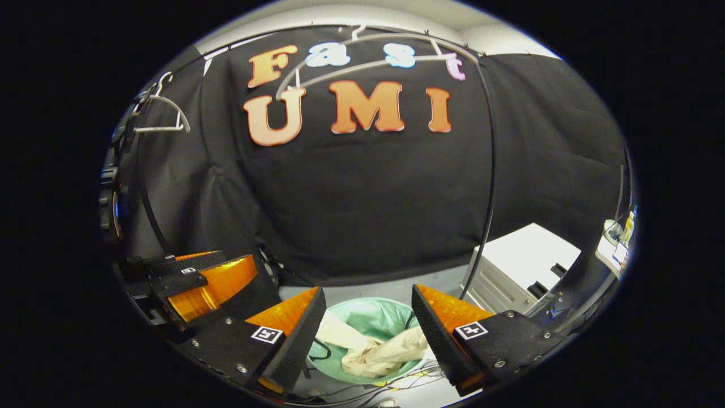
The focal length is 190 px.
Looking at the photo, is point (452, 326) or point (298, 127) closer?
point (452, 326)

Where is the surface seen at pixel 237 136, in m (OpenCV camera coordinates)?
(-0.625, -0.402, 0.671)

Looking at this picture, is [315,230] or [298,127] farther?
[315,230]

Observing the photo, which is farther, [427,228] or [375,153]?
[427,228]

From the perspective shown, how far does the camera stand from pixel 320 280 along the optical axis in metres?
1.14

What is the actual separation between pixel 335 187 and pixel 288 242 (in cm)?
46.1

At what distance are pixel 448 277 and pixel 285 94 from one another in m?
1.60

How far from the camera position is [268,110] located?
645 mm

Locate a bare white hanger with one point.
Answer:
[368,59]

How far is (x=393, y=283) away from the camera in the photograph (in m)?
1.15

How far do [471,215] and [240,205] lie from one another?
4.660ft

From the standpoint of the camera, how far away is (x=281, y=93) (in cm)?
61.0

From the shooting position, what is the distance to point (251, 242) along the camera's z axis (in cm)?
85.3

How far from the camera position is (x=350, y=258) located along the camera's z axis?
1.08 meters

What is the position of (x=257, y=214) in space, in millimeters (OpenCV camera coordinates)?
(-578, 39, 865)

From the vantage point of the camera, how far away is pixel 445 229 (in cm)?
109.2

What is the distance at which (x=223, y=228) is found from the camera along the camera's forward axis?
2.447ft

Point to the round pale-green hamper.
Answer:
[368,317]

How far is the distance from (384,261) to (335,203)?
55.1 cm

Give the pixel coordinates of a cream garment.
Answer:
[374,350]
